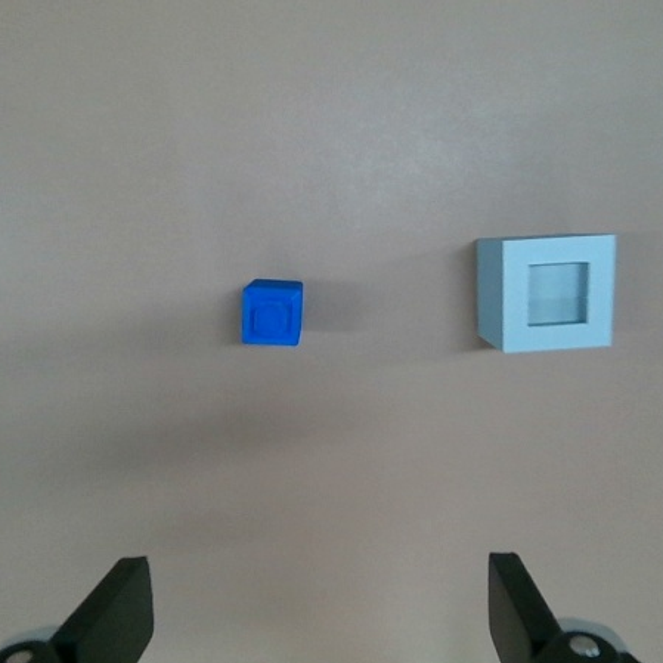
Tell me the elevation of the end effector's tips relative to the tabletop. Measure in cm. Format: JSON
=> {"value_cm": 38.7}
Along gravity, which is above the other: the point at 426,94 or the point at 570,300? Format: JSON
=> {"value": "point at 570,300"}
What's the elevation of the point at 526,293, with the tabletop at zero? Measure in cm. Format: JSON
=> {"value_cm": 8.0}
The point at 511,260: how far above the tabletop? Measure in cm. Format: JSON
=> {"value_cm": 7.7}
